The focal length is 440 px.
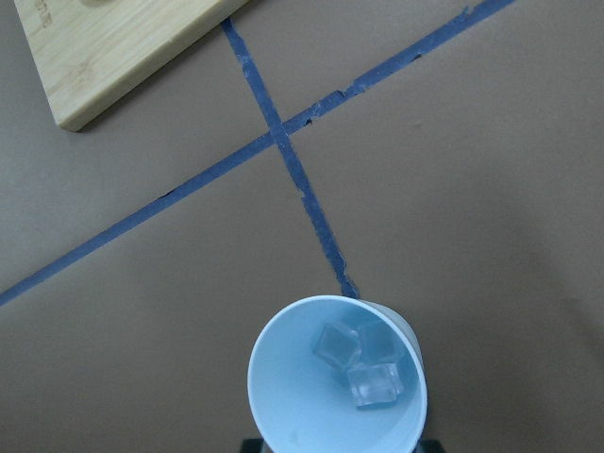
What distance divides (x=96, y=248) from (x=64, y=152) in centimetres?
8.8

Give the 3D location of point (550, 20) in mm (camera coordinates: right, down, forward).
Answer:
(136, -113, 239)

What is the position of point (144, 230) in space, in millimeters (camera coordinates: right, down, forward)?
(-117, 4, 322)

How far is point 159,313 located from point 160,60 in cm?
18.5

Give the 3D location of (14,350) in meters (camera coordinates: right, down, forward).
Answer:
(-0.238, 0.103, 0.358)

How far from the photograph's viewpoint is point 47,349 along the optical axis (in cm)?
34.6

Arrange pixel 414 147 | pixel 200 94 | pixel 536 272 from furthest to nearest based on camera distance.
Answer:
pixel 200 94 > pixel 414 147 > pixel 536 272

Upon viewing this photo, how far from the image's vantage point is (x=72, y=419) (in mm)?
332

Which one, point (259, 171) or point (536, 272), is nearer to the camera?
point (536, 272)

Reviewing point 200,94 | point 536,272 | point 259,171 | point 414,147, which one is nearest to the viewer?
point 536,272

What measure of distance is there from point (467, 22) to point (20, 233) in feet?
1.226

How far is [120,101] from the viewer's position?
34.0cm

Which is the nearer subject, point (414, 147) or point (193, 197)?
point (414, 147)

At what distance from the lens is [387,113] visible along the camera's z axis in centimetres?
26.6

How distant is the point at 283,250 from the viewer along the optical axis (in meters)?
0.283

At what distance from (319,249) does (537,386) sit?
0.140m

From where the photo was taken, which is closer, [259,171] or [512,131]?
[512,131]

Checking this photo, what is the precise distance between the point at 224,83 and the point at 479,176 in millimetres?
182

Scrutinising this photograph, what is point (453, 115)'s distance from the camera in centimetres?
25.3

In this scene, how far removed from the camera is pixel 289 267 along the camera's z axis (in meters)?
0.280

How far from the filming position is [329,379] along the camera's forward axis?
24.5 centimetres

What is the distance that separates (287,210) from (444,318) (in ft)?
0.380

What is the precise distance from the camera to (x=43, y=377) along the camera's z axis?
345 millimetres
